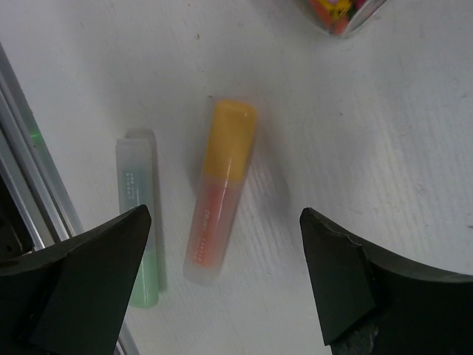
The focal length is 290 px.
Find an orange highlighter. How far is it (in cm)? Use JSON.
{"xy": [220, 194], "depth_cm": 16.3}
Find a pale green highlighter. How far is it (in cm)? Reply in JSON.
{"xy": [146, 279], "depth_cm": 19.6}
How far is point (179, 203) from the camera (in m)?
0.189
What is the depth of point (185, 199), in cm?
18.7
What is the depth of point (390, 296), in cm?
6.6
